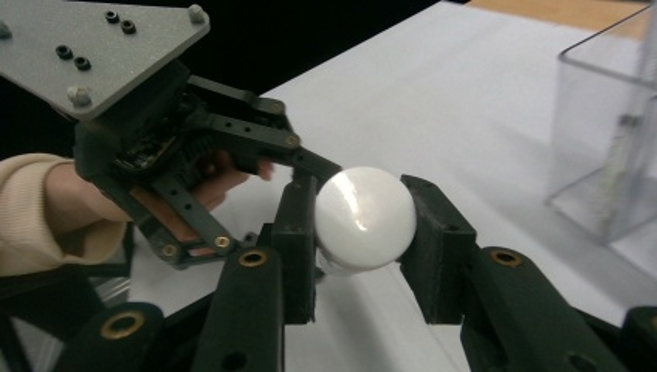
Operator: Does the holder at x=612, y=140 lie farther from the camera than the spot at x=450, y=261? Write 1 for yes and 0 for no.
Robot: 1
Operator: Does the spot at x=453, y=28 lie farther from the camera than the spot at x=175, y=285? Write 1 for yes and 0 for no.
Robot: 1
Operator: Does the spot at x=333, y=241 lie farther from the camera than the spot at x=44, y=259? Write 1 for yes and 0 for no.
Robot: 0
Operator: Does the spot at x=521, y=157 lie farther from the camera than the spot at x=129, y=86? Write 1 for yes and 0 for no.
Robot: 1
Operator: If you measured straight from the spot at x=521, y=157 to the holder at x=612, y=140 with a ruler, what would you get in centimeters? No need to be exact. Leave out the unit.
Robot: 10
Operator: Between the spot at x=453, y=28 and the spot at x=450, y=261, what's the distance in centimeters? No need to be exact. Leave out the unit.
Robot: 43
